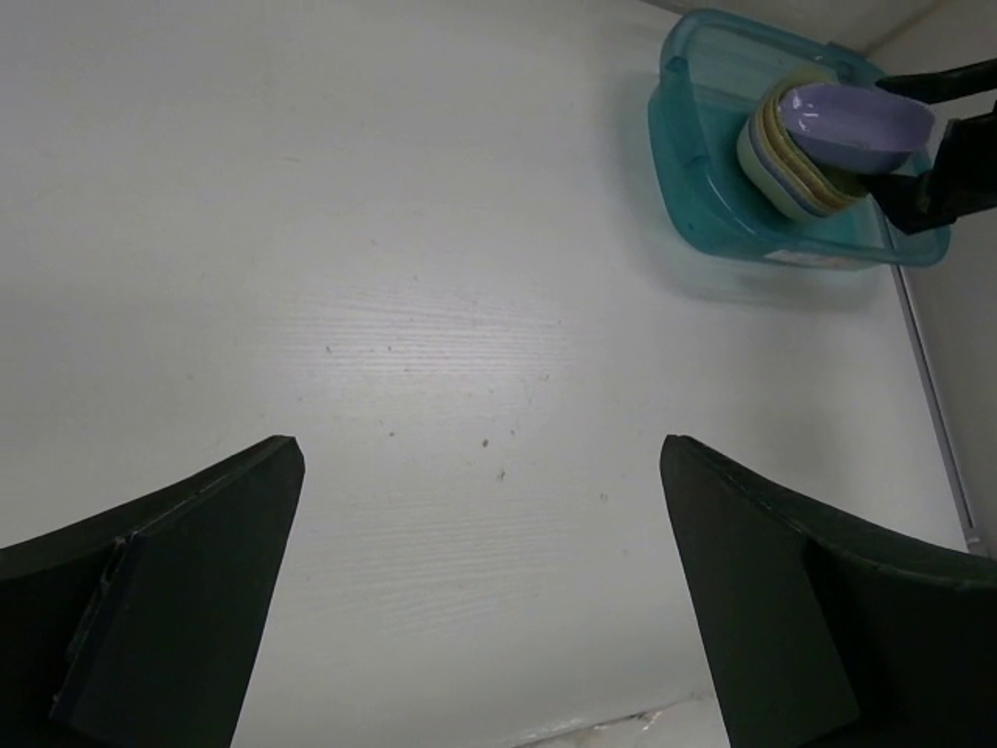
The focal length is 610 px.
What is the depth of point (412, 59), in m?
0.514
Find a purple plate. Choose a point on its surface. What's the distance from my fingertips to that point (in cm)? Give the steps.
Where the fingertips would meet: at (478, 449), depth ≈ 14.9 cm
Purple plate: at (863, 131), depth ≈ 56.8 cm
Forward = object depth - fingertip depth = 56.8 - 14.9 = 41.9 cm
Right of the fingertips ≈ 34.6 cm
Down from the fingertips ≈ -25.3 cm
Straight-line distance = √(forward² + right² + down²) = √(41.9² + 34.6² + (-25.3)²) = 59.9 cm
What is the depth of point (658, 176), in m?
0.600
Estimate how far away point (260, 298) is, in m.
0.409
